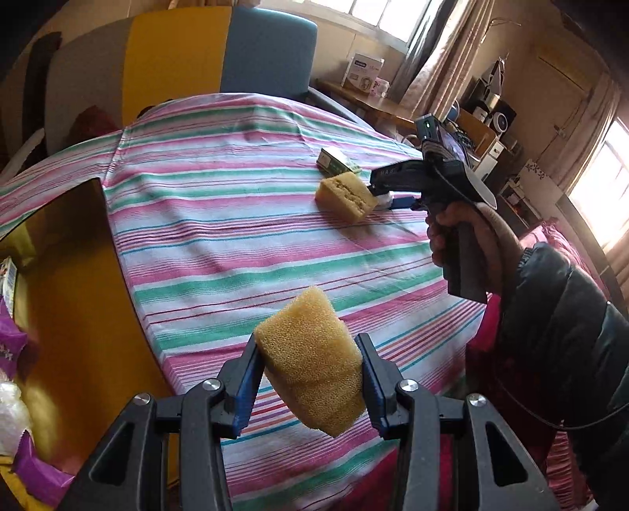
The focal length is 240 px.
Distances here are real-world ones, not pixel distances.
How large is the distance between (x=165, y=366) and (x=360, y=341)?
0.453 feet

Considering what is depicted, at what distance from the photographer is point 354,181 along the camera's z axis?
1.003 ft

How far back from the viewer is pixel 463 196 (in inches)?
6.95

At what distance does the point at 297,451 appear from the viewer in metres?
0.13

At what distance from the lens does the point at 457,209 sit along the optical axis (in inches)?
7.60

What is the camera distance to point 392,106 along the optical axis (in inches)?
40.55

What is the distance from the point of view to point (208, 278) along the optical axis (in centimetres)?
19.8

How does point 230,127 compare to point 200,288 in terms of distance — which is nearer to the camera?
point 200,288

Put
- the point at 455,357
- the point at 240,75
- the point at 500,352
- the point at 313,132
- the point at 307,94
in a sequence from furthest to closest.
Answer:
the point at 307,94 → the point at 240,75 → the point at 313,132 → the point at 455,357 → the point at 500,352

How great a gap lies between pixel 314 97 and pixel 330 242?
0.84 metres

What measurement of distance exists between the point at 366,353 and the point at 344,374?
0.01 m

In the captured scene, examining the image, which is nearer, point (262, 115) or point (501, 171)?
point (262, 115)

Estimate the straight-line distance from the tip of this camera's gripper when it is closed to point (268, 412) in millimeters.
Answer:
69

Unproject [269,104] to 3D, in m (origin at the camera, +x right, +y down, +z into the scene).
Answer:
(-0.078, -0.330, 0.383)

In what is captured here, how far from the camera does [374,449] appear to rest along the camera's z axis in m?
0.15

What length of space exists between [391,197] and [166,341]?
1.086 feet

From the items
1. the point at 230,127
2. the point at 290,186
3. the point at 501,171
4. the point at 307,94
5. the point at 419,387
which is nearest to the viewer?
the point at 419,387

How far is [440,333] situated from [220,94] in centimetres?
56.8

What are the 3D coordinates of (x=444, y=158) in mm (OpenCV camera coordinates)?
(130, -112, 188)

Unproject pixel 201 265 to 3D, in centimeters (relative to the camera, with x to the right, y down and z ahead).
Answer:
(-9.8, -0.8, 20.4)

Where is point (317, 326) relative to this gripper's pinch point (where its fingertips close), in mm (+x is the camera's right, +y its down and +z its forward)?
(3, -14, -37)

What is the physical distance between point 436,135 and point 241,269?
0.24 m

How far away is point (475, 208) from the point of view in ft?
0.59

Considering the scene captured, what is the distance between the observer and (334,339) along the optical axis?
0.09 m

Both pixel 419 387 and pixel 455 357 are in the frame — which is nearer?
pixel 419 387

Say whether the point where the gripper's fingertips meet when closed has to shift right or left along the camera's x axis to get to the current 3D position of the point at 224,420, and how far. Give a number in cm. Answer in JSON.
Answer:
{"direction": "left", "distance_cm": 2.6}

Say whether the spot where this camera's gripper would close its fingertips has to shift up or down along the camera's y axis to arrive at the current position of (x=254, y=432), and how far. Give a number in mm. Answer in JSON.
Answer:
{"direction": "down", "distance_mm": 73}
